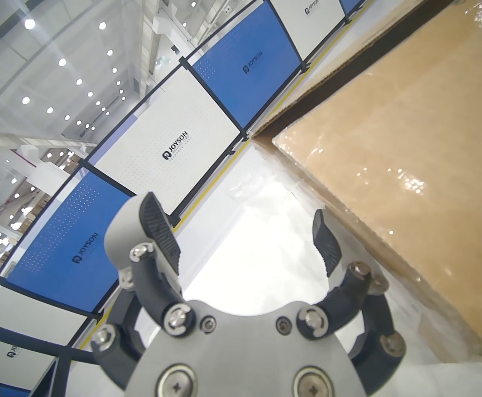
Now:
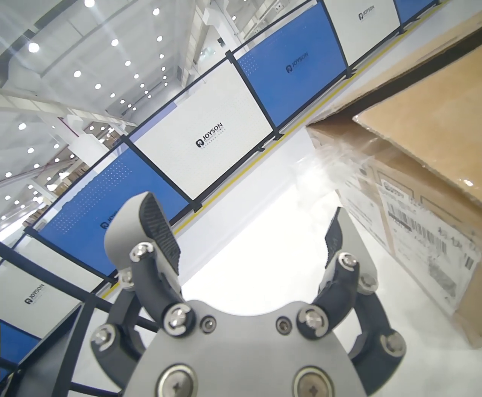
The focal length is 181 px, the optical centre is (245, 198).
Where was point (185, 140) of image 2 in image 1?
[151, 154]
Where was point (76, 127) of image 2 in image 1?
[32, 157]
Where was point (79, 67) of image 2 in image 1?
[27, 93]
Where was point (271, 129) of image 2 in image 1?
[238, 131]
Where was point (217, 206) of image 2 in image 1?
[197, 217]
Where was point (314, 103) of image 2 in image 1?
[276, 100]
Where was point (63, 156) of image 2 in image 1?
[22, 190]
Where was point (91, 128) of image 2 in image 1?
[48, 155]
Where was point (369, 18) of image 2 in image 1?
[315, 11]
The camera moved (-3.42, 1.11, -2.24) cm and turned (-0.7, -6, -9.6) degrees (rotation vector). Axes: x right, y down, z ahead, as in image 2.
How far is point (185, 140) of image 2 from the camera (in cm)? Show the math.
Match in image 1: (151, 154)
Lens distortion: small
Corrected for the turn = (151, 154) rotated by (0.7, 6, 9.6) degrees = (182, 141)
Shift in x = 182 - 185 = -3 px, too small to triangulate
Estimated depth ≈ 213.4 cm
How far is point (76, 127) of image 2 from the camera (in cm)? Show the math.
Match in image 1: (32, 157)
Lens distortion: too large to triangulate
Estimated depth ≈ 452.4 cm
